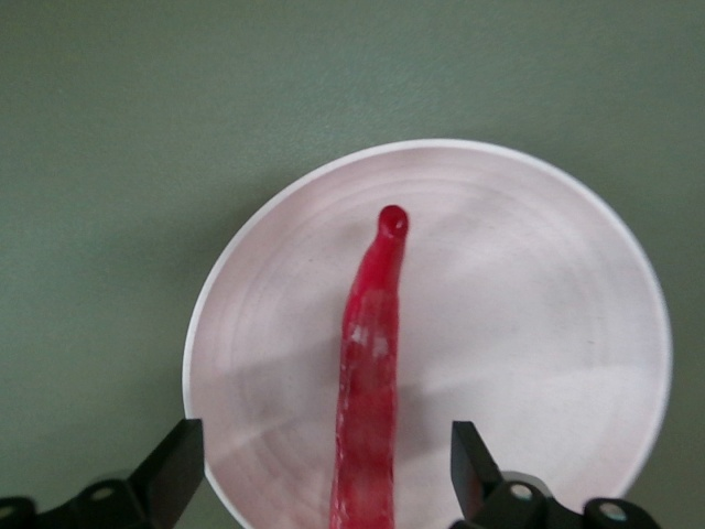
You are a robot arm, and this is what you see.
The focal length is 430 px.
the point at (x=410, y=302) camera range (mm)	188
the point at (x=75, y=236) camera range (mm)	181
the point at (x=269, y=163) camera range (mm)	178
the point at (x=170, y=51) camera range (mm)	169
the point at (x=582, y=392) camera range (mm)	196
